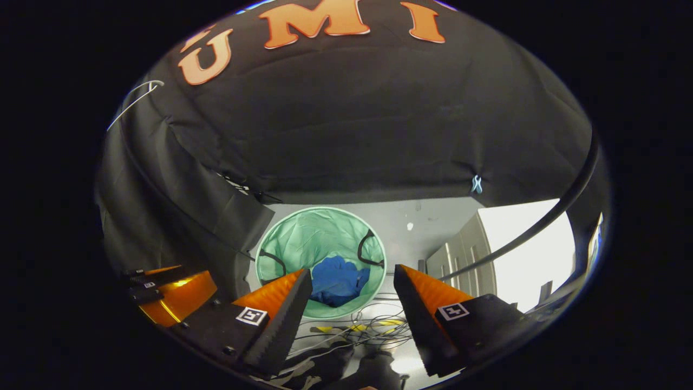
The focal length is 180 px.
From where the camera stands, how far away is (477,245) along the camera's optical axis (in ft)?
1.196

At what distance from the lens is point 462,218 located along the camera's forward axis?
1032mm

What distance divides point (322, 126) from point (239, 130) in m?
0.411

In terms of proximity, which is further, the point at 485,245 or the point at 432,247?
the point at 432,247

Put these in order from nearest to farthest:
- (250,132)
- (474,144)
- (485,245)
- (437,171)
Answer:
(485,245) < (250,132) < (474,144) < (437,171)

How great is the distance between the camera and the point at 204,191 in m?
0.693

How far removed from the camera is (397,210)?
1.169 metres

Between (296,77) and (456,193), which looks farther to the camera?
(456,193)

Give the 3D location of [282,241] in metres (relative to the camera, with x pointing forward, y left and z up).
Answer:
(0.560, 0.228, -0.167)

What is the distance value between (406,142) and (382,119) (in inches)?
7.92

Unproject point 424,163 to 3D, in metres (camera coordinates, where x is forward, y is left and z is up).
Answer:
(0.950, -0.461, 0.239)

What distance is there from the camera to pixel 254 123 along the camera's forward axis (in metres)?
0.633

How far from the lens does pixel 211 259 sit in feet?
1.992

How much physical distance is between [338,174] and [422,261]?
757 millimetres

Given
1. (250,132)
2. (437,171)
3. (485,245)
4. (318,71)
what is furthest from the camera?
(437,171)

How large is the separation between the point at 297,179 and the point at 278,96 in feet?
1.877

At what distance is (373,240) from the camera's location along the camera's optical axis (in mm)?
526

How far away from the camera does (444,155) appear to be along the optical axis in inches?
35.09

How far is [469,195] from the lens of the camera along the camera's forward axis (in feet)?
3.738

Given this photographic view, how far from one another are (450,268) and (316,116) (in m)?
0.867

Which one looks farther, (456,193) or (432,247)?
(456,193)

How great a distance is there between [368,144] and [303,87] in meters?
0.444

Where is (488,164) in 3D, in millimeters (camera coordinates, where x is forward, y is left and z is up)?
(900, -988, 272)
